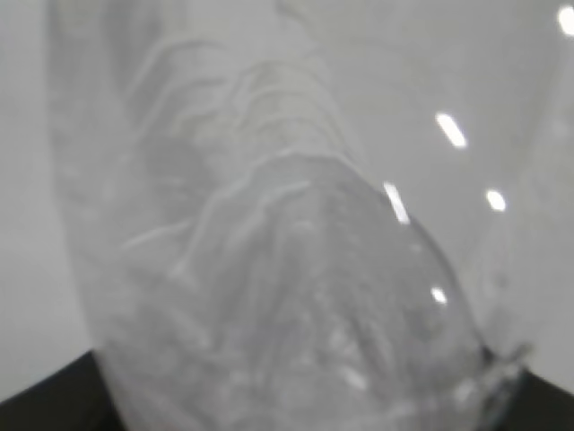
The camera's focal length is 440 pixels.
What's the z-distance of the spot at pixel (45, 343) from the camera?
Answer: 36.0 cm from the camera.
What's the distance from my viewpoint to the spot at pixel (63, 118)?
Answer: The depth is 38.5 cm.
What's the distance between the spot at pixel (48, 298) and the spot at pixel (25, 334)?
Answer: 3.3 cm or so.
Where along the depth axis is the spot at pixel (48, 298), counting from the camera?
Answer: Close to 37.0 cm.
